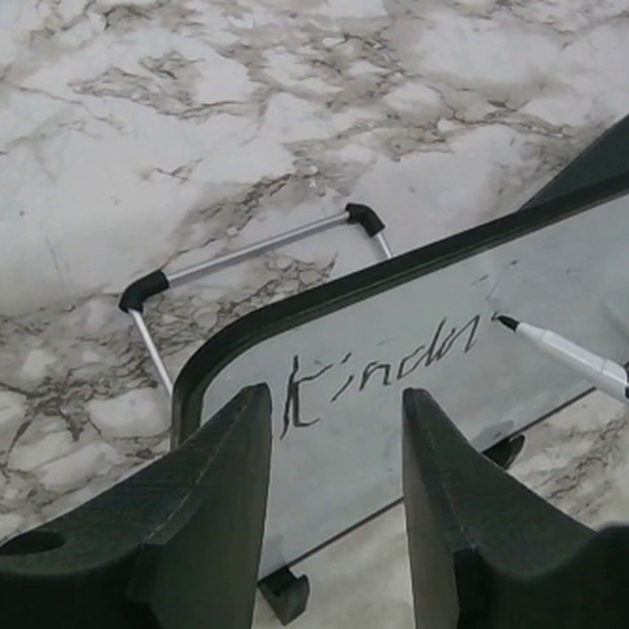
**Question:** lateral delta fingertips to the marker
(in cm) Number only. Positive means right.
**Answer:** +8.3

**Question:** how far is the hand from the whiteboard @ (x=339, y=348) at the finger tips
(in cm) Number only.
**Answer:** 4.3

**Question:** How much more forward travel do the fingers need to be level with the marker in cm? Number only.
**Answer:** 5.3

